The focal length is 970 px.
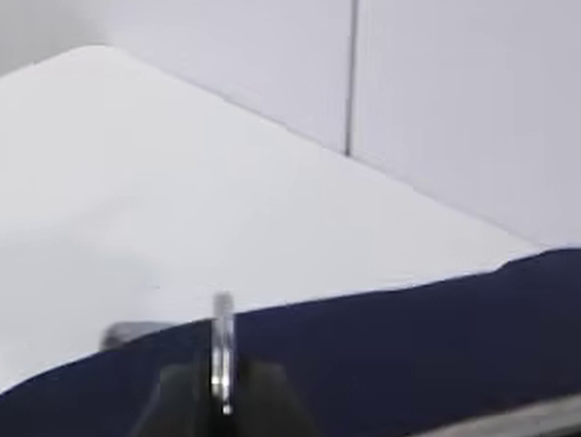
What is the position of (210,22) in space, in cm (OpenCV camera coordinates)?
(-6.3, -15.3, 75.4)

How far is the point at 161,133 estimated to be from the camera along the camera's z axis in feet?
2.46

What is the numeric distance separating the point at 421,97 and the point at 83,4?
375 millimetres

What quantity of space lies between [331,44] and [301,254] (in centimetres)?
15.4

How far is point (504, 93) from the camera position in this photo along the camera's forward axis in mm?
585

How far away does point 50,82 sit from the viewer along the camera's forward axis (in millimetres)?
831

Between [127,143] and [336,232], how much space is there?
0.655ft

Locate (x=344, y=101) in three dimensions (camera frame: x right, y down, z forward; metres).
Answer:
(0.038, -0.082, 0.687)

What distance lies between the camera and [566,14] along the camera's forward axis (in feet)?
1.75

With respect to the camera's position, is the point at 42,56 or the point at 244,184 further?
the point at 42,56

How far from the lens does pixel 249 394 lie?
10.5 cm

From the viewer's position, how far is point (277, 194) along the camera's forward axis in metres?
0.67

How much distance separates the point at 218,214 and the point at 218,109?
14.7cm

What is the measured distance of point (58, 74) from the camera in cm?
84.1

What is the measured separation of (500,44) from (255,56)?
0.22 m

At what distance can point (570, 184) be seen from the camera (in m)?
0.58

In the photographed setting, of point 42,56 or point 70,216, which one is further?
point 42,56

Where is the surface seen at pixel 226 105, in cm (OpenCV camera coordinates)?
(-5.2, -9.1, 78.1)

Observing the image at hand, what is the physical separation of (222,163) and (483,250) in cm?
20.5

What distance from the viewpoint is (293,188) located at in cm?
68.0
